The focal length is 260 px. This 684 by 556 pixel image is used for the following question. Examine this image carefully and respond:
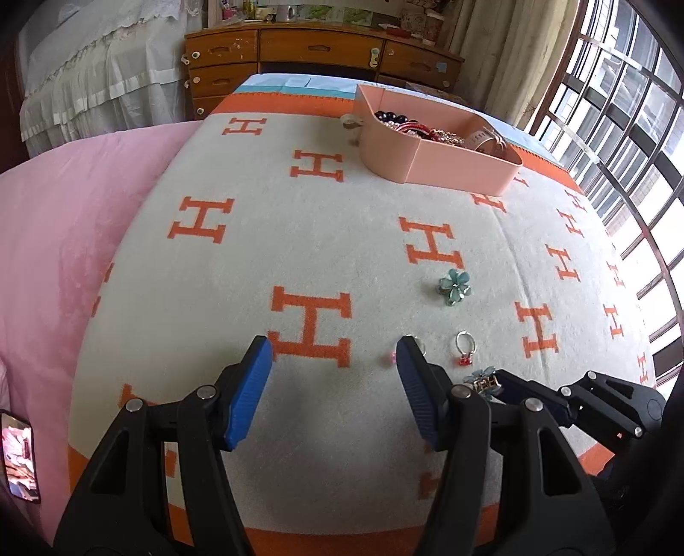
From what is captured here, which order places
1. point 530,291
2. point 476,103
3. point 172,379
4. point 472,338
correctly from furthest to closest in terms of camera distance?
1. point 476,103
2. point 530,291
3. point 472,338
4. point 172,379

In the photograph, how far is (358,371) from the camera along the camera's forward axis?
0.133m

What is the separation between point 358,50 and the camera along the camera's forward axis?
770mm

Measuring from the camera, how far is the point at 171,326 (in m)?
0.131

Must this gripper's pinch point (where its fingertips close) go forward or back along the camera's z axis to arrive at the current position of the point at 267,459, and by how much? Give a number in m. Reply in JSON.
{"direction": "back", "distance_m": 0.029}

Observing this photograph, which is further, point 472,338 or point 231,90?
point 231,90

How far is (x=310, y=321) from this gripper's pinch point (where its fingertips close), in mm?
21

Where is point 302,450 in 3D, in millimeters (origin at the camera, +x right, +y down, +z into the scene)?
(-16, 90, 107)

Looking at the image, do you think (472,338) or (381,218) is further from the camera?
(381,218)

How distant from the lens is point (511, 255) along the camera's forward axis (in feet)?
0.640

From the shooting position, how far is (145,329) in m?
0.127

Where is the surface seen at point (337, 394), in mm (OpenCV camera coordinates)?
(1, 65, 125)

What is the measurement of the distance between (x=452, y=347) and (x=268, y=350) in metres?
0.107

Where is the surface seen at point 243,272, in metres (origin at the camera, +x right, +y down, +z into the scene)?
(-0.058, 0.002, 0.157)

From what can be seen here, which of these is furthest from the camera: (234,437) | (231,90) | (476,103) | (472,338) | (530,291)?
(231,90)

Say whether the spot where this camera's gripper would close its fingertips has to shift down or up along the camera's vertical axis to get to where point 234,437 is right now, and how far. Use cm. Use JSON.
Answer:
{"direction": "down", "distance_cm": 1.9}

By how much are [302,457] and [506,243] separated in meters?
0.230

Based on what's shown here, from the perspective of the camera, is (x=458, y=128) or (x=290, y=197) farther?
(x=458, y=128)

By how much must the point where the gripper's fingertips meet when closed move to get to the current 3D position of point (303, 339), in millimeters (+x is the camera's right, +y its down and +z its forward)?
(-17, 4, 9)

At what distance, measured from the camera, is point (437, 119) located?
0.936ft

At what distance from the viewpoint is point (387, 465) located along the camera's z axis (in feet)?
0.344

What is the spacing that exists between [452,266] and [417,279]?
0.111 feet

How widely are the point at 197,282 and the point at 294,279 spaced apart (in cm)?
6.3

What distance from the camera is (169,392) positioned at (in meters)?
0.111

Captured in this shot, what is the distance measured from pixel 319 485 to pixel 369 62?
1187mm

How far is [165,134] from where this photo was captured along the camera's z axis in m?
0.459

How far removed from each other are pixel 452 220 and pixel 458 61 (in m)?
1.071
